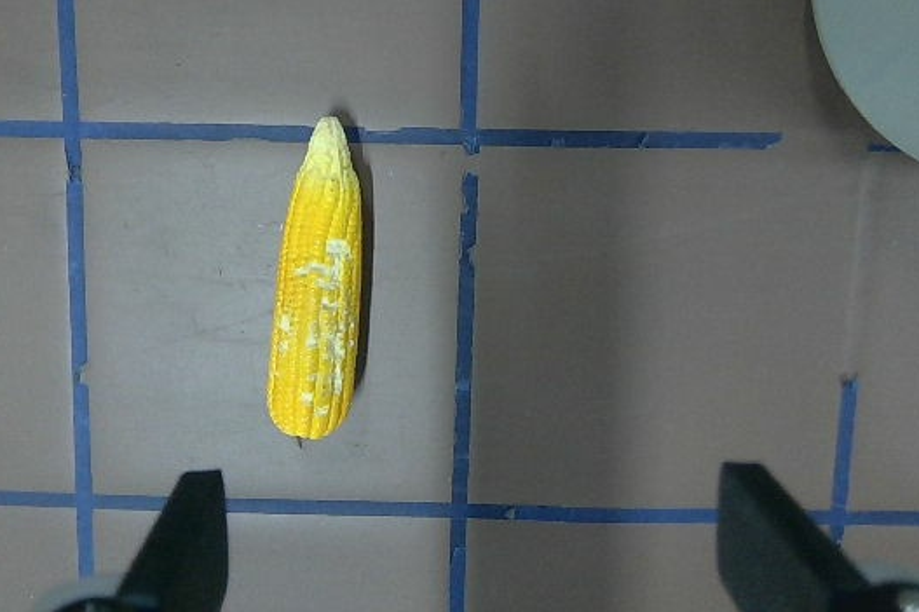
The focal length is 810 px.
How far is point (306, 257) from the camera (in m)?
0.449
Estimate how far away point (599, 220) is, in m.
0.488
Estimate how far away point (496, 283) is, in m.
0.494
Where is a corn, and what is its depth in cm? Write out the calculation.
Location: (311, 386)
Edges: (306, 436), (331, 118)
Size in the image = sqrt((331 - 306)**2 + (436 - 118)**2) = 319 px
Actual size ~ 18.2 cm
Depth = focal length * actual size / size in the image = 810 * 18.2 / 319 = 46.2 cm
